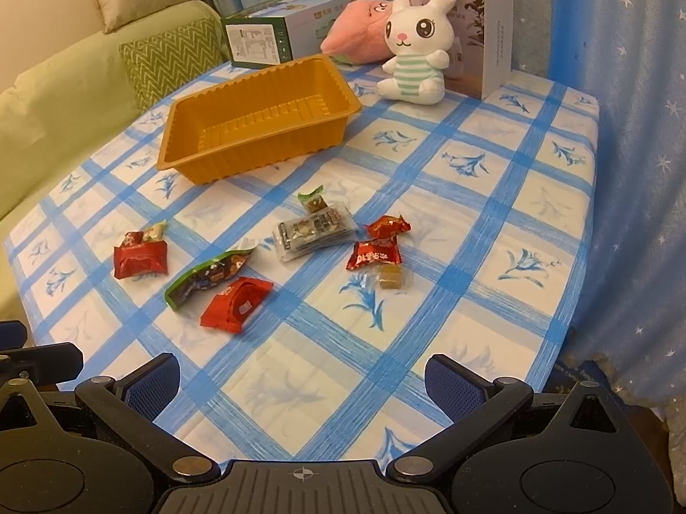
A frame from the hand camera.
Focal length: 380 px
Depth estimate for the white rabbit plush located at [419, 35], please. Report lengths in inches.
17.7 in
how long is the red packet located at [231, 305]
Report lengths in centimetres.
5.9 cm
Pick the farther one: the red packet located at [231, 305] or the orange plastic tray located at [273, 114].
the orange plastic tray
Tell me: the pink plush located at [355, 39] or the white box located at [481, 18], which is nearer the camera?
the white box
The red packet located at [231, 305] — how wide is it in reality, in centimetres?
3.5 cm
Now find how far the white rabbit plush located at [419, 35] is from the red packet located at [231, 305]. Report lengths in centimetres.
44.9 cm
